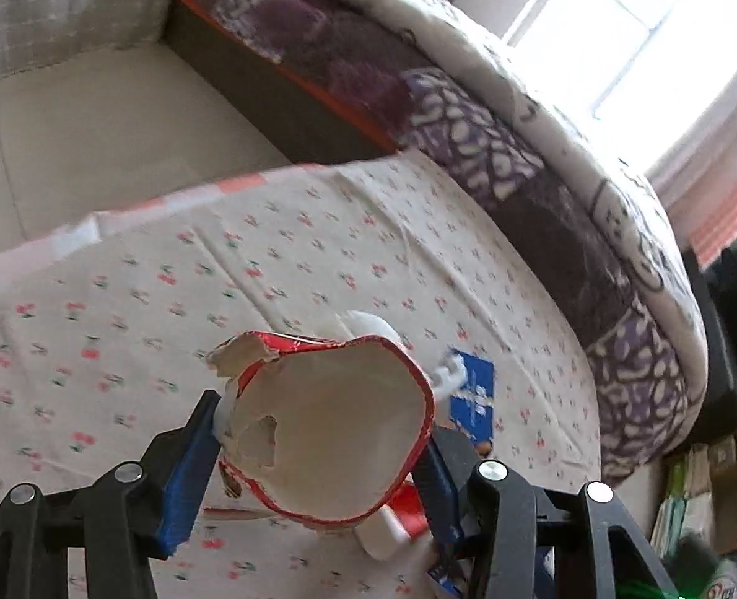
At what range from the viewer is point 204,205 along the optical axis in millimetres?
320

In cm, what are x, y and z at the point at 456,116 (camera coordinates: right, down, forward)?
(15.0, -29.0, 55.4)

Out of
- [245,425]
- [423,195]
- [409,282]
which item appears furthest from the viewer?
[423,195]

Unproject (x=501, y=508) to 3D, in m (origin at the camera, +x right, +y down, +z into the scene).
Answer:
(0.028, 0.041, 0.066)

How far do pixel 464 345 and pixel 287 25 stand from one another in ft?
2.279

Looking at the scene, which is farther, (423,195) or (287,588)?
(423,195)

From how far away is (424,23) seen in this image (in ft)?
2.000

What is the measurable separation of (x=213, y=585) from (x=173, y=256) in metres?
0.251

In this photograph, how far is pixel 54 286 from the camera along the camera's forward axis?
216 millimetres

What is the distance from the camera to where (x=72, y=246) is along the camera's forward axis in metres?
0.237

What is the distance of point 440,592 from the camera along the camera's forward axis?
0.766 ft

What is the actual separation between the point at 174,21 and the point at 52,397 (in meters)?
1.165

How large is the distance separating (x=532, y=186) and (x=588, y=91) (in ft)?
7.058

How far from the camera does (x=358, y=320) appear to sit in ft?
1.034

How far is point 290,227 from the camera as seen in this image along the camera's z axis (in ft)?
1.171

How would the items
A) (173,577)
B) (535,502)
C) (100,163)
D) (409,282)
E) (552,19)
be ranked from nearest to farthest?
(535,502) < (173,577) < (409,282) < (100,163) < (552,19)

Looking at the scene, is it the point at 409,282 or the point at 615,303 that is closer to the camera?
the point at 409,282

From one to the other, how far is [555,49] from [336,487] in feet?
9.054

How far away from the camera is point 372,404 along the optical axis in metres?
0.095

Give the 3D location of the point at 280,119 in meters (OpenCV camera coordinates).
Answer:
(-0.182, -0.398, 0.761)

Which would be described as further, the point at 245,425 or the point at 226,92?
the point at 226,92

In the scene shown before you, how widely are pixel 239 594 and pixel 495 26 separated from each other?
2861mm

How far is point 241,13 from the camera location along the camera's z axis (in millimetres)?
657
